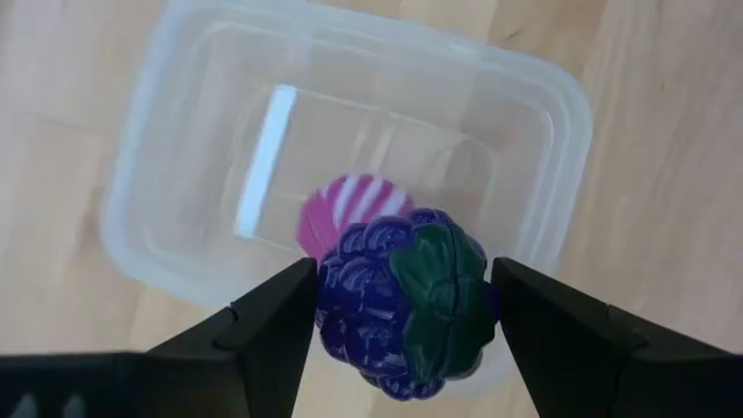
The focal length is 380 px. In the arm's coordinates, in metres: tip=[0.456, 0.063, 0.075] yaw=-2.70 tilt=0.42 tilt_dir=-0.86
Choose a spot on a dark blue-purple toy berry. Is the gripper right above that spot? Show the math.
Dark blue-purple toy berry: pixel (401, 302)
Where the gripper would land: (409, 277)
Gap right in the picture ≈ -0.002 m
Gap up in the picture ≈ -0.004 m
Picture right, in the arm's axes = (cos(yaw), sin(yaw)) = (cos(-2.70), sin(-2.70)) = (-0.904, -0.427)
Picture up, in the arm's axes = (-sin(yaw), cos(yaw)) = (0.427, -0.904)
Move = gap right × picture right + gap up × picture up = -0.002 × (-0.904, -0.427) + (-0.004) × (0.427, -0.904) = (0.000, 0.004) m
New position = tip + move = (0.456, 0.063) + (0.000, 0.004) = (0.456, 0.067) m
Length of the move = √(0.000² + 0.004²) = 0.004 m
Lined up (within 0.02 m)? 0.004 < 0.02, so yes
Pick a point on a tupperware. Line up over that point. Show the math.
Tupperware: pixel (174, 128)
Where the gripper would land: (409, 277)
Gap right in the picture ≈ -0.130 m
Gap up in the picture ≈ 0.071 m
Picture right, in the arm's axes = (cos(yaw), sin(yaw)) = (cos(-2.70), sin(-2.70)) = (-0.904, -0.427)
Picture up, in the arm's axes = (-sin(yaw), cos(yaw)) = (0.427, -0.904)
Move = gap right × picture right + gap up × picture up = -0.130 × (-0.904, -0.427) + 0.071 × (0.427, -0.904) = (0.148, -0.009) m
New position = tip + move = (0.456, 0.063) + (0.148, -0.009) = (0.604, 0.054) m
Length of the move = √(0.148² + (-0.009)²) = 0.148 m
Lined up before moving (within 0.02 m)? 0.148 ≥ 0.02, so no
